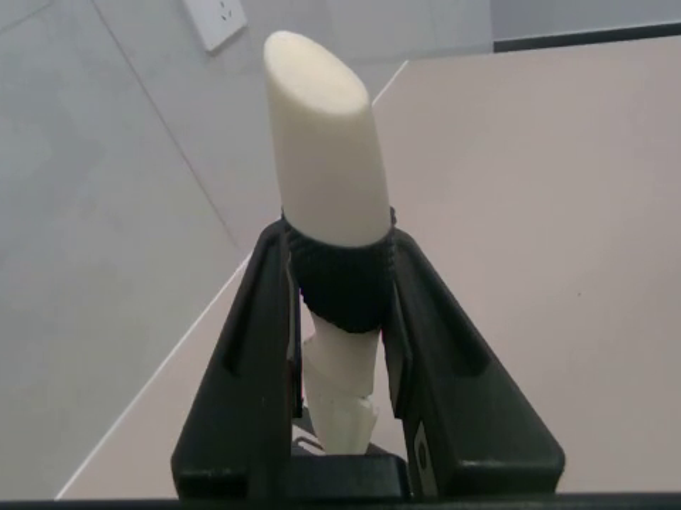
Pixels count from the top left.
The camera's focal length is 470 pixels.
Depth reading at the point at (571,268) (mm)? 548
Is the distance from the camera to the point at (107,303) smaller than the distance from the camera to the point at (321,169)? No
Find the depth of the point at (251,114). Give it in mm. 681
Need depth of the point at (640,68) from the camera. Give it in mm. 810
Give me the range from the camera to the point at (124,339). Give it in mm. 570
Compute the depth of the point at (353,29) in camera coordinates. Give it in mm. 858
